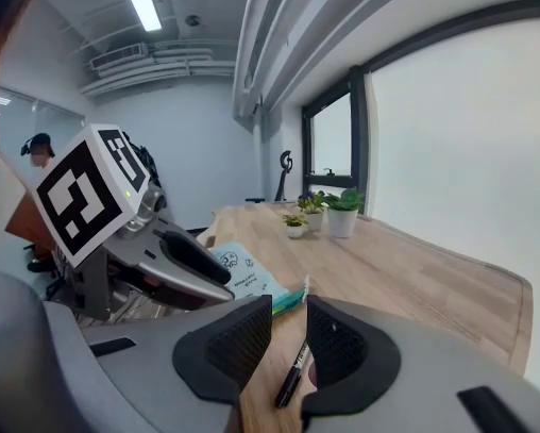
**Question:** How far does the camera sit from pixel 370,163?
**Answer:** ~1.00m

**Question:** How far apart are pixel 215,175 and pixel 370,163 in real space, point to point?
**Answer:** ~2.40m

**Question:** Tell me if pixel 235,134 is nearer to the camera than 2m. True or false?
**Answer:** False

**Question:** Looking at this photo, what's the depth of pixel 215,175?
**Answer:** ~2.69m

